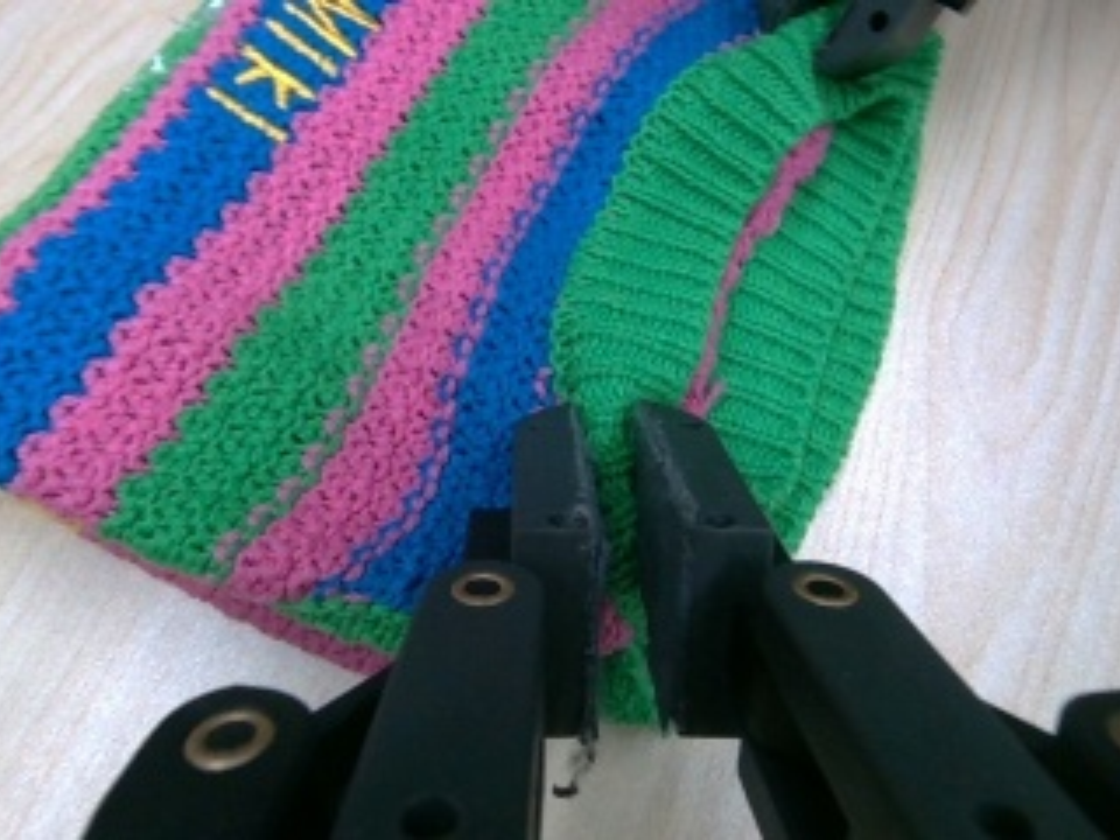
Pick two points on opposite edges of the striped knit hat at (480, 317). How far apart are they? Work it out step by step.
Real span ≈ 11.9 cm
Edges: (5, 218), (865, 397)
Apparent span = √((865 - 5)² + (397 - 218)²) = 878 px
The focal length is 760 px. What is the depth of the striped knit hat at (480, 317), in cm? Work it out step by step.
Distance from the camera = focal length · real span / apparent span = 760 · 11.9 / 878 = 10.3 cm
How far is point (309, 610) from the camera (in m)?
0.089
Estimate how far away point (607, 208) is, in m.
0.109
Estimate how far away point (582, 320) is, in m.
0.101
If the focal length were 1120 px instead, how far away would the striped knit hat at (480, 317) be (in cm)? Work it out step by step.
Distance from the camera = focal length · real span / apparent span = 1120 · 11.9 / 878 = 15.2 cm
